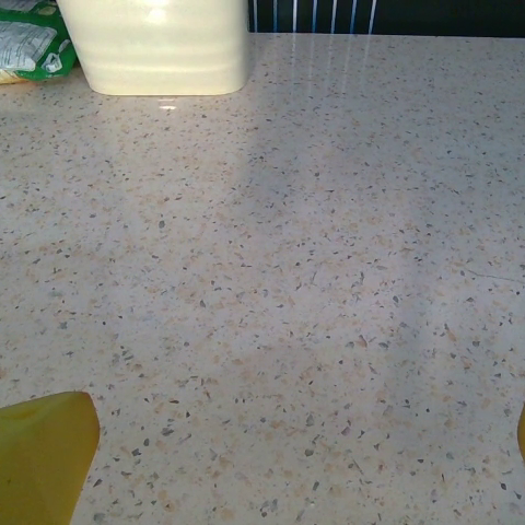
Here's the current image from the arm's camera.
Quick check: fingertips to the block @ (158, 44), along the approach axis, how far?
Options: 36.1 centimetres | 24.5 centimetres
24.5 centimetres
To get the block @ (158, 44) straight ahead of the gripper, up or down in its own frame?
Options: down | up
up
